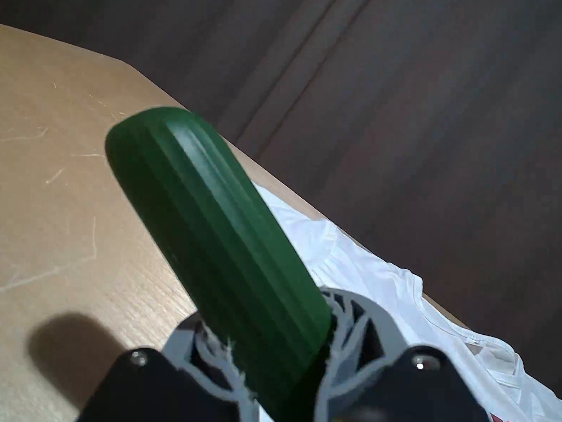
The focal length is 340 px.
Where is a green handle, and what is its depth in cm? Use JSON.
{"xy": [185, 184], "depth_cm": 8.1}
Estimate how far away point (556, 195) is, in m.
0.934
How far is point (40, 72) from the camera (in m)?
0.279
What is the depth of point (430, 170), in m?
1.013
